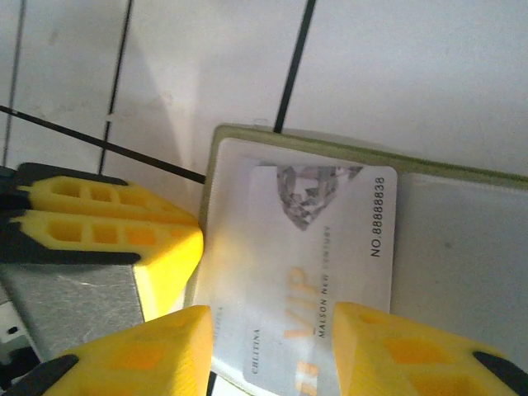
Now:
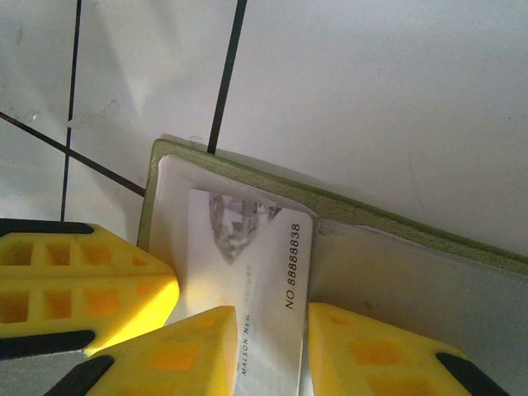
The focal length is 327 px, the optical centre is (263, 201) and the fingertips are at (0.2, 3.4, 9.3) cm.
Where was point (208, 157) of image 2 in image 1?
[274, 136]
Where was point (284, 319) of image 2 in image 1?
[369, 267]
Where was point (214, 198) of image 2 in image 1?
[283, 170]
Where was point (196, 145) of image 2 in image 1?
[260, 127]
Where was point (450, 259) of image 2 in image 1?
out of view
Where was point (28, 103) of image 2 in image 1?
[57, 101]
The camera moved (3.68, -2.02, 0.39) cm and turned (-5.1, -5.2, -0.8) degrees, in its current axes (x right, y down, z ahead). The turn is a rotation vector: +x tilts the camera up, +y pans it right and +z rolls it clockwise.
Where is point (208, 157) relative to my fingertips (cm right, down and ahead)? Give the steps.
Match in image 1: (274, 136)
Lens distortion: small
Without the rotation = (274, 136) rotated by (5.1, 5.2, 0.8) degrees = (306, 105)
Parallax in x = 306 - 208 = 98 px
Pixels from centre = 306 - 263 = 43 px
Depth = (focal length * move right - pixels from centre * move ahead) / parallax = (327 * 3.68 - 43 * 0.39) / 98 = (1203.36 - 16.77) / 98 = 1186.59 / 98 = 12.1 cm
Right of the camera = (x - centre x) * depth / focal length = (208 - 263) * 12.1 / 327 = -2.0 cm
Down from the camera = (y - centre y) * depth / focal length = (157 - 201) * 12.1 / 327 = -1.6 cm
From the fingertips = (right, down, depth) - fingertips = (-2.0, -1.6, 12.1) - (0.2, 3.4, 9.3) = (-2.2, -5.0, 2.8) cm
Between the fingers? no
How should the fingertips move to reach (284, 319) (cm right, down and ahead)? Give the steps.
Match in image 1: (369, 267)
Lens distortion: small
Without the rotation = (369, 267) rotated by (5.1, 5.2, 0.8) degrees = (400, 241)
Parallax in x = 400 - 284 = 116 px
Pixels from centre = 400 - 263 = 137 px
Depth = (focal length * move right - pixels from centre * move ahead) / parallax = (327 * 3.68 - 137 * 0.39) / 116 = (1203.36 - 53.43) / 116 = 1149.93 / 116 = 9.9 cm
Right of the camera = (x - centre x) * depth / focal length = (284 - 263) * 9.9 / 327 = 0.6 cm
Down from the camera = (y - centre y) * depth / focal length = (319 - 201) * 9.9 / 327 = 3.6 cm
From the fingertips = (right, down, depth) - fingertips = (0.6, 3.6, 9.9) - (0.2, 3.4, 9.3) = (0.4, 0.2, 0.6) cm
Between the fingers? yes
